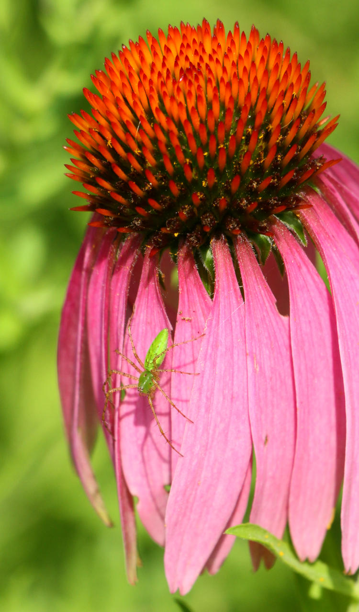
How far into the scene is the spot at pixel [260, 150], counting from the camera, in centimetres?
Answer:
12.1 cm
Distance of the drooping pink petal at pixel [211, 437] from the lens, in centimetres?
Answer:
11.1 cm
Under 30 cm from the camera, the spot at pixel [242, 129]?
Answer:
yes
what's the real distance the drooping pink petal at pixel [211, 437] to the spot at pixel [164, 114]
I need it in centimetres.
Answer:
4.4 cm
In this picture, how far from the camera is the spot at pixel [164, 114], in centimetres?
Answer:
12.4 cm
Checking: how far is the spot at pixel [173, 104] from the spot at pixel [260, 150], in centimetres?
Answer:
1.3 cm
